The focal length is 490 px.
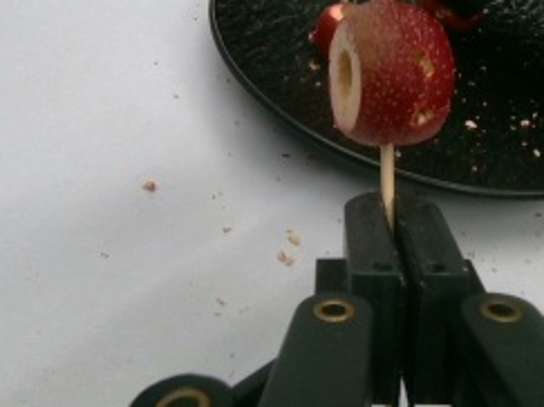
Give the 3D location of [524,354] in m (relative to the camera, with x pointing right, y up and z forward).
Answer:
(0.032, -0.019, 0.057)

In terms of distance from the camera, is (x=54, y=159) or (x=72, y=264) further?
(x=54, y=159)

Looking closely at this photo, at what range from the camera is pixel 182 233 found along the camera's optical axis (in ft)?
0.536

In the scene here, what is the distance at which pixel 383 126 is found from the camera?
0.266 ft

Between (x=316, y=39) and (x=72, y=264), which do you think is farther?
(x=316, y=39)

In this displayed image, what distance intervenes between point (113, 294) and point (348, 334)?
0.335 feet

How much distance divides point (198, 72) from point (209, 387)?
0.173 m

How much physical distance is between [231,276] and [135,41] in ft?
0.420

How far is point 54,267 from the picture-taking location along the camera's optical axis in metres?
0.155

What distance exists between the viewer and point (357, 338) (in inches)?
2.55

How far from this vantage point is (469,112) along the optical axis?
0.191m

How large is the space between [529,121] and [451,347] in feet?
0.494

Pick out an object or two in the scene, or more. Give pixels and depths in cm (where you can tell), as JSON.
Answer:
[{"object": "red cored fruit", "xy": [395, 72], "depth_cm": 7.6}, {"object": "thin wooden skewer", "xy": [388, 166]}]

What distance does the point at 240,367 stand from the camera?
137 millimetres

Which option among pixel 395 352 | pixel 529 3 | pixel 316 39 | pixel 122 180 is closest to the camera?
pixel 395 352

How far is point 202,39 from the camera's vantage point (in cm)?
22.9

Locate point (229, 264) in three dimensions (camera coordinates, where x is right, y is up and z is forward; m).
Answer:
(-0.013, -0.019, 0.157)

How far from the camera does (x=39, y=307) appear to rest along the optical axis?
0.147 metres
